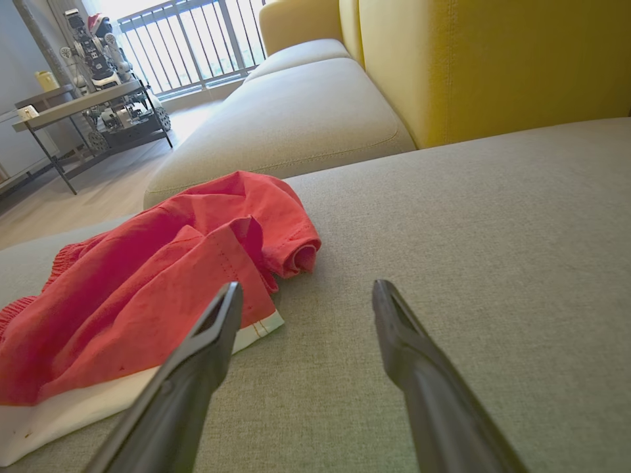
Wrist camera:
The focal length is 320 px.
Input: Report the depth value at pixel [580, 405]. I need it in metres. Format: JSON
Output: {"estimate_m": 0.143}
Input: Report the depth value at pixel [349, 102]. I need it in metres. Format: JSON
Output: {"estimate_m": 0.740}
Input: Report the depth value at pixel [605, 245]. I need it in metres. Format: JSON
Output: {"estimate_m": 0.211}
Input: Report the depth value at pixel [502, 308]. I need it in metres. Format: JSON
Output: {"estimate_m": 0.190}
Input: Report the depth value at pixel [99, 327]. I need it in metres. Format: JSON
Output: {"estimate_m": 0.203}
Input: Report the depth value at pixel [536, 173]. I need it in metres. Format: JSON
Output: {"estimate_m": 0.298}
